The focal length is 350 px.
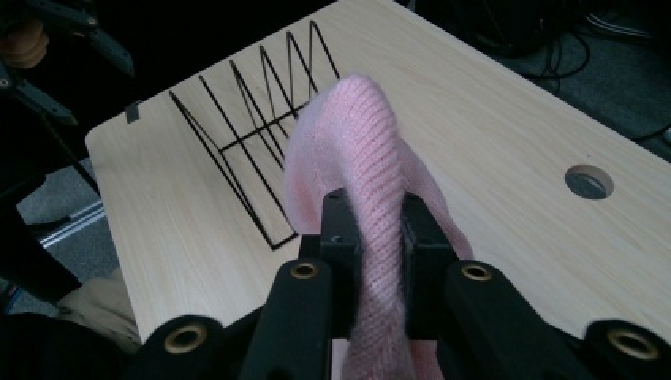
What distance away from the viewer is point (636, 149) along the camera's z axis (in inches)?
16.00

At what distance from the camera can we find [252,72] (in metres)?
0.600

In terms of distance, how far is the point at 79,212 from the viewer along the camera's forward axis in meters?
1.289

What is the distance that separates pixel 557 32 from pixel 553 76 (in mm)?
224

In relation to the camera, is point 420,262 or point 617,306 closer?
point 420,262

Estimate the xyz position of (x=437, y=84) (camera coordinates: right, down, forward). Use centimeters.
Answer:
(15.5, -15.8, 51.8)

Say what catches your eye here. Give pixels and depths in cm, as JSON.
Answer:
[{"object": "ribbed pink hat", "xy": [372, 167], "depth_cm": 8.7}]

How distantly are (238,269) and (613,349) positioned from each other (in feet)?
1.282

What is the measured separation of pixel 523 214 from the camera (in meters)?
0.387

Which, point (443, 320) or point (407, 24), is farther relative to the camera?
point (407, 24)

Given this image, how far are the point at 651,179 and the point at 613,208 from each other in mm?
60

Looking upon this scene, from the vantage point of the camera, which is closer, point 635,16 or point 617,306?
point 617,306

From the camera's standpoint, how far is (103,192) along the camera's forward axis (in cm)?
49.9

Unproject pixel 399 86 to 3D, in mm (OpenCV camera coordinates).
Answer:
(99, -159, 529)

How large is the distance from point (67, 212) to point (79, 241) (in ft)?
0.492

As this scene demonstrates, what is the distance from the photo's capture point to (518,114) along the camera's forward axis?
18.22 inches

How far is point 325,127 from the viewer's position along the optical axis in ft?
0.310

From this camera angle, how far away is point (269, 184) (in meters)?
0.463
